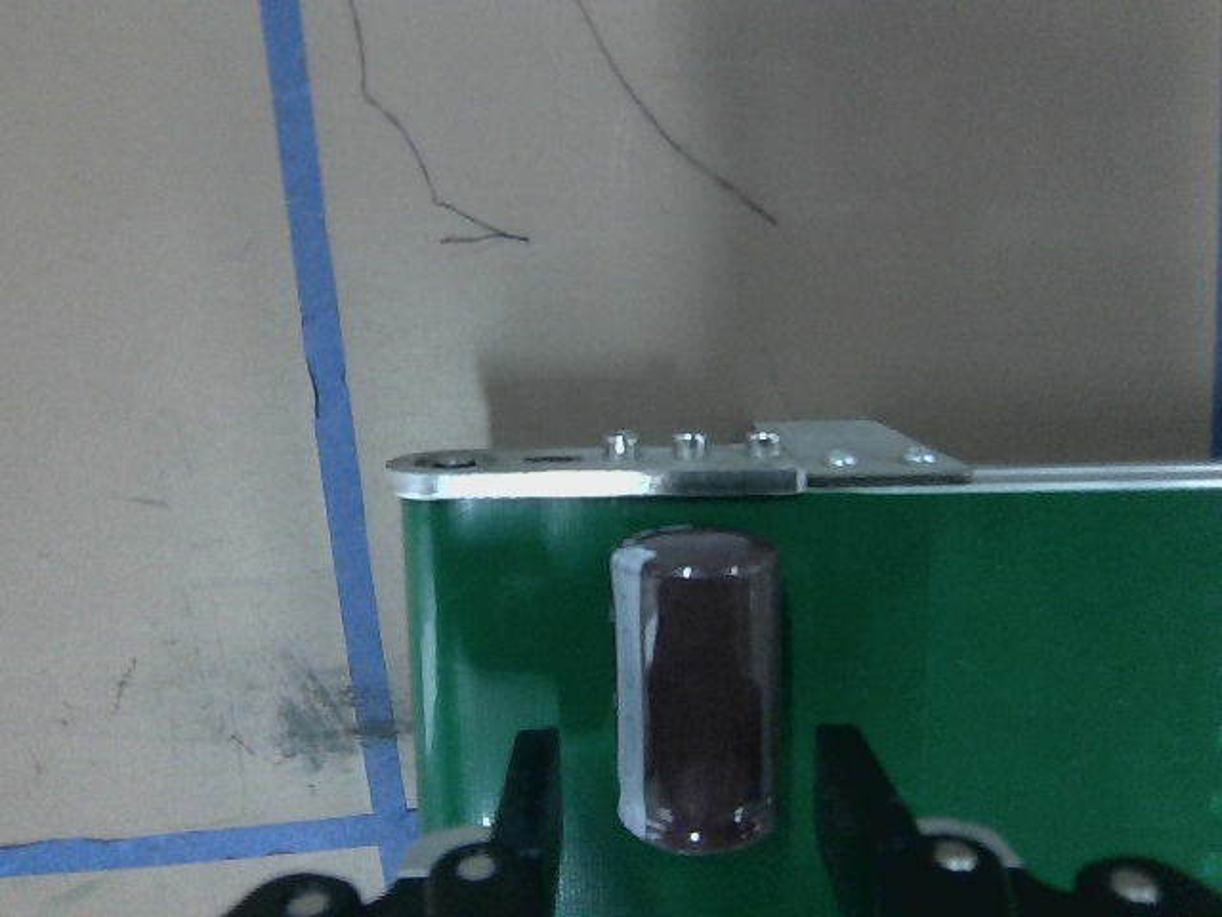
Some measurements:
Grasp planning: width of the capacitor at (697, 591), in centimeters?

3.0 cm.

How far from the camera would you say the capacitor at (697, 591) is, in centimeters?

16.0 cm.

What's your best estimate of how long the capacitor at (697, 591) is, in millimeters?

61 mm.

